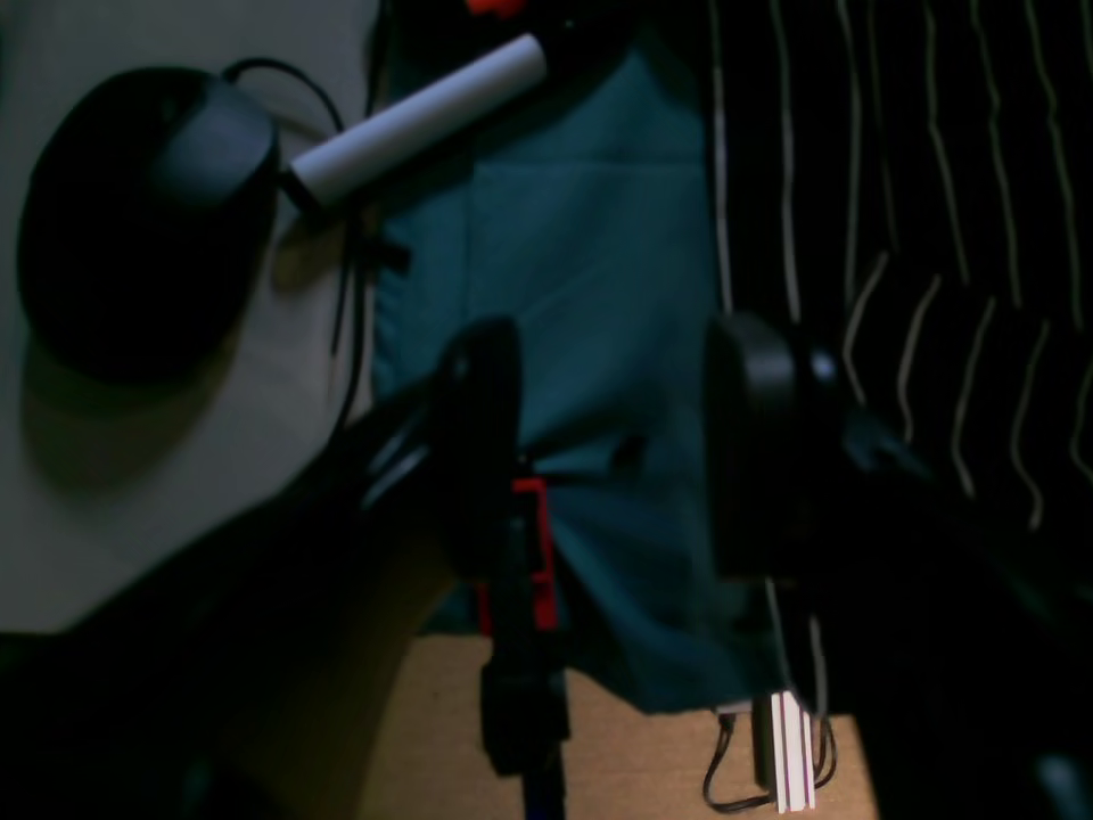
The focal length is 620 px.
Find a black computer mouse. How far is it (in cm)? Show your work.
Position in the image: (148, 216)
Opposite edges: (92, 374), (196, 69)
Apparent span = √((196 - 92)² + (374 - 69)²) = 322 px
Physical span ≈ 10.9 cm
Distance = focal length × physical span / apparent span = 620 × 10.9 / 322 = 21.0 cm
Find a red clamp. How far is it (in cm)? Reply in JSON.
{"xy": [531, 551], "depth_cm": 22.0}
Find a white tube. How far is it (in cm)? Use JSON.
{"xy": [421, 114], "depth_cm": 21.7}
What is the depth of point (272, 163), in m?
0.212
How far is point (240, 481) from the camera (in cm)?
22.2
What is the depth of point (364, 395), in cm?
22.8
